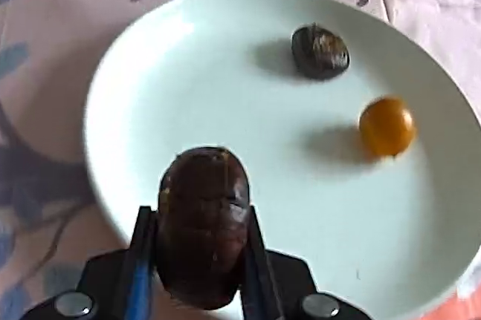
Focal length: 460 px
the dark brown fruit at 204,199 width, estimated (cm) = 2.0
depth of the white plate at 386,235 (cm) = 24.1
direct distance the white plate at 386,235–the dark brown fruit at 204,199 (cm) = 18.5
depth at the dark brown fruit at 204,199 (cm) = 10.2
